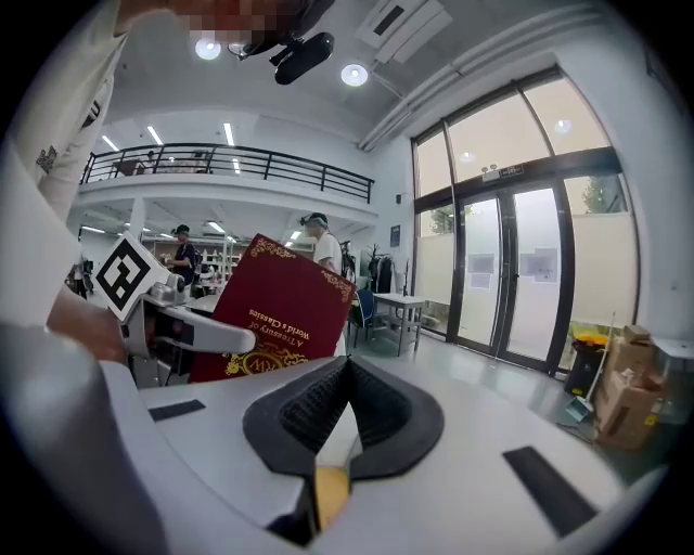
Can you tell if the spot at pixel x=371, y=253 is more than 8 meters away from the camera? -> Nope
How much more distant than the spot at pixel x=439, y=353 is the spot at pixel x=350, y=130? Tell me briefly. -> It's 1.55 meters farther away.
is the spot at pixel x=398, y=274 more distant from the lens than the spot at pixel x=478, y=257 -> Yep
